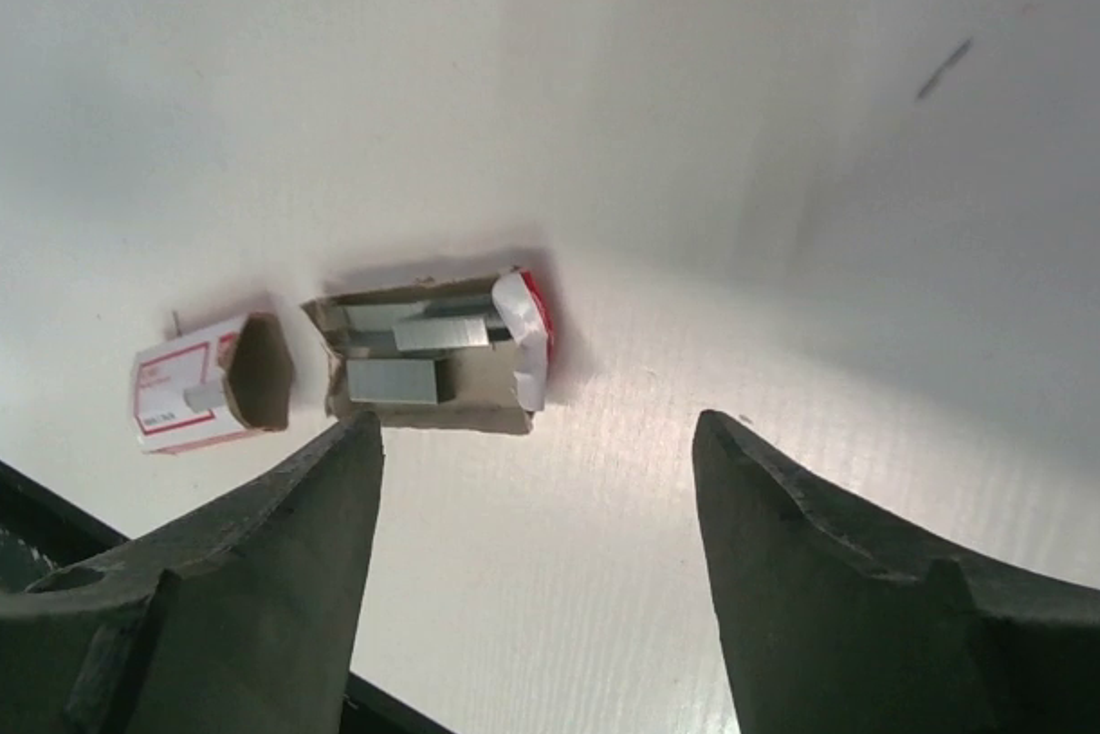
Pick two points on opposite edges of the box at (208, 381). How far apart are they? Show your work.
True span ≈ 3.7 cm
Endpoints: (197, 331), (222, 440)
Span in pixels = √((222 − 197)² + (440 − 331)²) = 112 px
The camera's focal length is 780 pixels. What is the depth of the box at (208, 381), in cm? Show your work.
Depth = focal length × true span ÷ span in pixels = 780 × 3.7 ÷ 112 = 25.8 cm
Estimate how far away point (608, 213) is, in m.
0.18
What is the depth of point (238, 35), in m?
0.23
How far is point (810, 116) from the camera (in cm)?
15.5
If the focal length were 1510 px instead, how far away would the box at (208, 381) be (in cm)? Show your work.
Depth = focal length × true span ÷ span in pixels = 1510 × 3.7 ÷ 112 = 49.9 cm
